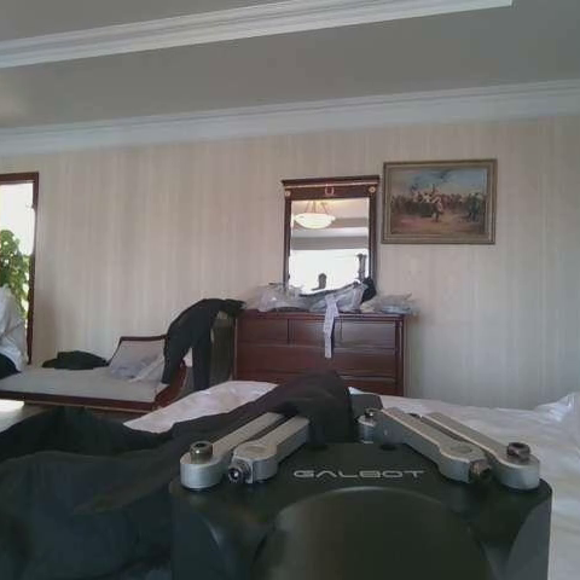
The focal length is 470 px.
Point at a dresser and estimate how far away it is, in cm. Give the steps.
Position in the image: (280, 344)
Edge pixels: (236, 349), (404, 355)
Apparent size = sqrt((404 - 236)^2 + (355 - 349)^2) = 168 px
Physical size ≈ 114.7 cm
Distance from the camera = focal length * physical size / apparent size = 470 * 114.7 / 168 = 320.9 cm
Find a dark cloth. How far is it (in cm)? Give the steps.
Position in the image: (68, 359)
Edge pixels: (46, 360), (105, 360)
Apparent size = 105 - 46 = 59 px
Physical size ≈ 46.6 cm
Distance from the camera = focal length * physical size / apparent size = 470 * 46.6 / 59 = 371.2 cm
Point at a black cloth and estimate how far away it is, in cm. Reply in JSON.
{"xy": [189, 329], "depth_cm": 299.4}
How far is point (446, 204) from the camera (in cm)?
344.1
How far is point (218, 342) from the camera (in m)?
3.158
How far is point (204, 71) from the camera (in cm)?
320.7
